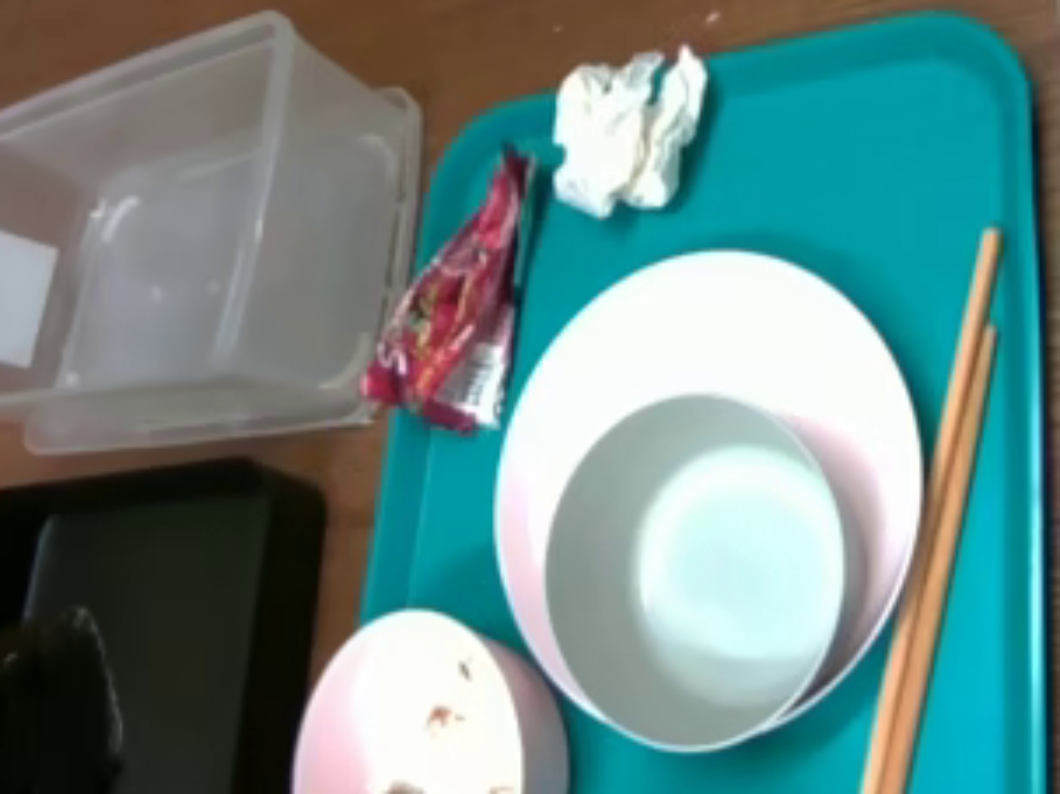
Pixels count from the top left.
Which word should go in the gap of 'in real life, the bowl at 697,564 is ___ than the white tissue', smaller or bigger?
1. smaller 2. bigger
Answer: 2
Drawing a vertical divider line midway between the red wrapper and the white tissue, which side of it is the white tissue on, left or right?
1. right 2. left
Answer: 1
Would the gripper need to open less wide for the bowl at 697,564 than for the white tissue?
1. yes 2. no
Answer: 2
If the photo were rotated 180 degrees, would the red wrapper be to the left or right of the white tissue?
1. right 2. left
Answer: 1
